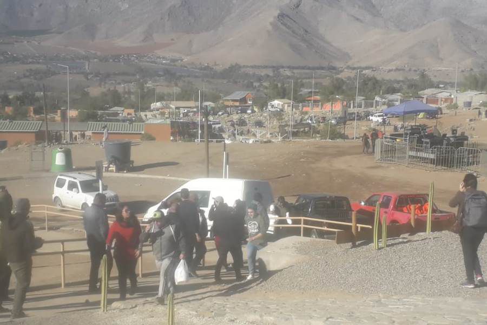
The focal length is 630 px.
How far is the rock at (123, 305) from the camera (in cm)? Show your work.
Edges: (110, 305), (137, 304)
Physical size ~ 35.0 cm
Apparent size = sqrt((137 - 110)**2 + (305 - 304)**2) = 27 px
Distance from the camera = focal length * physical size / apparent size = 630 * 35.0 / 27 = 816.7 cm
